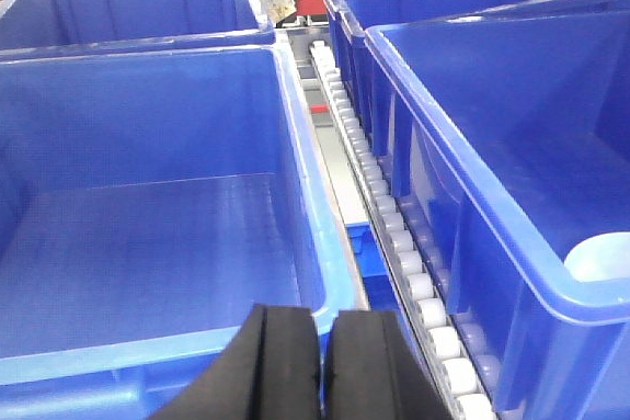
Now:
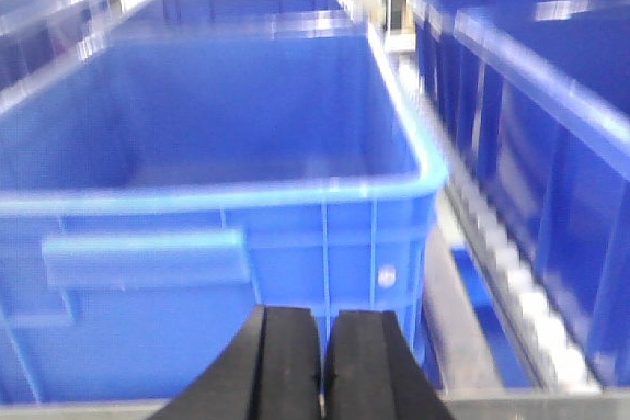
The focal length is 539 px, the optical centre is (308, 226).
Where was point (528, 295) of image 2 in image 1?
[441, 332]
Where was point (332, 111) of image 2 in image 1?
[243, 127]
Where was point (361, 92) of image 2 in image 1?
[271, 107]
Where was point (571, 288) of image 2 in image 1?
[479, 338]
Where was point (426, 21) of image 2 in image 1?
[338, 14]
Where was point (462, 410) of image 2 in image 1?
out of view
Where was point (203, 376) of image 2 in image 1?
on the gripper
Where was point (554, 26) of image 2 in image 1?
[464, 30]
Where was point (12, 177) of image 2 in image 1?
out of view
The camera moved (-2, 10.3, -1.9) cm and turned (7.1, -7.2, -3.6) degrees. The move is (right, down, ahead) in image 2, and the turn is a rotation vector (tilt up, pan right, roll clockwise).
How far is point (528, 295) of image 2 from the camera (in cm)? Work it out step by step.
Match in image 1: (441, 332)
Lens distortion: small
With the camera's turn undone = (441, 332) rotated by (-7.1, 7.2, 3.6) degrees = (512, 421)
Shift in y = 421 - 295 = 126 px
Pixels from centre = 421 - 226 = 195 px
Depth = (focal length × move down - pixels from centre × move ahead) / shift = (539 × 10.3 - 195 × (-1.9)) / 126 = (5551.7 - (-370.5)) / 126 = 5922.2 / 126 = 47.0 cm
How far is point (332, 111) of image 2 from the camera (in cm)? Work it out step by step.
Match in image 1: (243, 127)
Lens distortion: small
With the camera's turn undone = (243, 127) rotated by (-7.1, 7.2, 3.6) degrees = (316, 194)
Shift in y = 194 - 111 = 83 px
Pixels from centre = 194 - 226 = -32 px
Depth = (focal length × move down - pixels from centre × move ahead) / shift = (539 × 10.3 - (-32) × (-1.9)) / 83 = (5551.7 - 60.8) / 83 = 5490.9 / 83 = 66.2 cm
